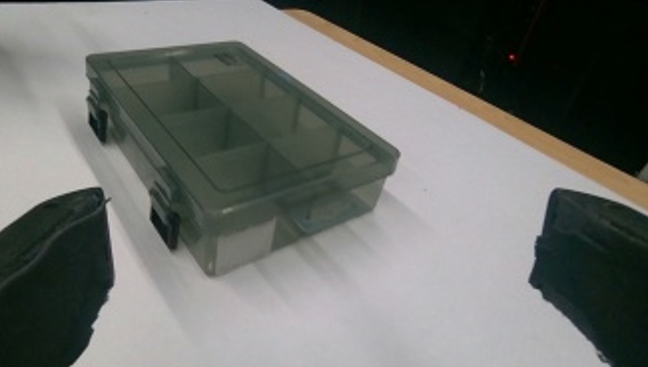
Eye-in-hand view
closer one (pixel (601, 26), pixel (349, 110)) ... pixel (349, 110)
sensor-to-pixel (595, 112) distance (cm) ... 157
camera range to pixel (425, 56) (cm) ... 176
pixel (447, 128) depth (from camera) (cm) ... 42
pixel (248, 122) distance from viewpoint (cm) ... 28
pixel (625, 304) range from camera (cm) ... 7
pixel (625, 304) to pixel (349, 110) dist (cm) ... 35
